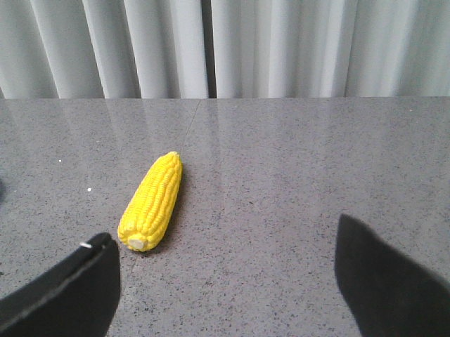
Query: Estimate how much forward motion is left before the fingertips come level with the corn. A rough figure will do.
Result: That'd be 225 millimetres.
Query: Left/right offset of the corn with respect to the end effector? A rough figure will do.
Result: 88 millimetres left, approximately.
